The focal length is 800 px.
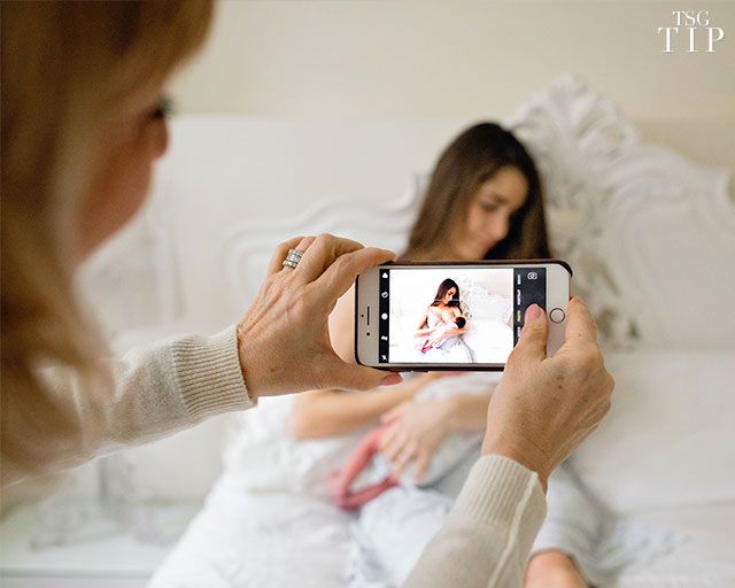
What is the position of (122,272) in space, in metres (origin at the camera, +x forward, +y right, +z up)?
(1.41, -0.43, 0.04)

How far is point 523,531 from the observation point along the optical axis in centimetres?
49

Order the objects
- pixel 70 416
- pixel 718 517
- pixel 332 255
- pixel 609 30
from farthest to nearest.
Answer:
pixel 609 30, pixel 718 517, pixel 332 255, pixel 70 416

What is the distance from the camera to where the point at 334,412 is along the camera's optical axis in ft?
3.72

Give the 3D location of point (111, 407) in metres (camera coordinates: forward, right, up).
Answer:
(0.64, -0.21, -0.09)

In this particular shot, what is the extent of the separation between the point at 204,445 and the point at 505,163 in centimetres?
65

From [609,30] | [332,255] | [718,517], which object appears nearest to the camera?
[332,255]

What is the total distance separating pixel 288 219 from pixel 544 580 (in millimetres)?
740

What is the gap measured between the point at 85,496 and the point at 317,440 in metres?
0.44

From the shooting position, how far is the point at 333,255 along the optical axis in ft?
2.22

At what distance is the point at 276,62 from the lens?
1378 millimetres

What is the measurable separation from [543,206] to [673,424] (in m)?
0.36

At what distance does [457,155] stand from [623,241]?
30 cm

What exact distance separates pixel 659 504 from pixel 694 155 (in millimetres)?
581

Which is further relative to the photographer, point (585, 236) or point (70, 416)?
point (585, 236)

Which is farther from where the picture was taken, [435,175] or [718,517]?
[435,175]

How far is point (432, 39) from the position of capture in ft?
4.31

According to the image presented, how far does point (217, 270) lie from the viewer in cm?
139

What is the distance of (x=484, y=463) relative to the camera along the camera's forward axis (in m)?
0.51

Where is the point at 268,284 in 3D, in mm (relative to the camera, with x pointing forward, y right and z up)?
(674, -84, 8)

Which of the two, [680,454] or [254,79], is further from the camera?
[254,79]

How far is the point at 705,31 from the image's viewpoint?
100cm

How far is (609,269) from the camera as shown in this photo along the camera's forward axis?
126 centimetres
